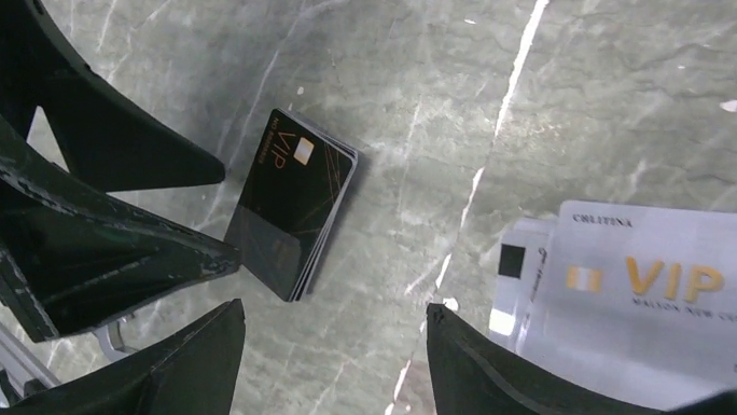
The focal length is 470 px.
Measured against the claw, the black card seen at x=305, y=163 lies left.
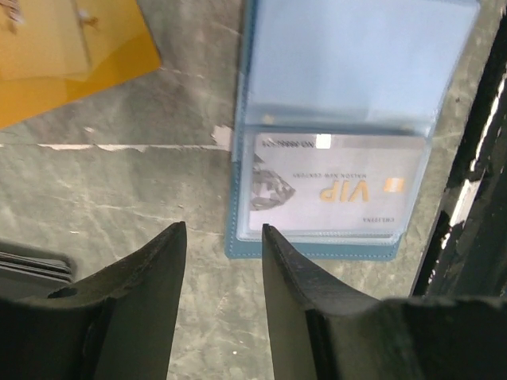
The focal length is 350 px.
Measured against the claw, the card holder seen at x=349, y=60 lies right.
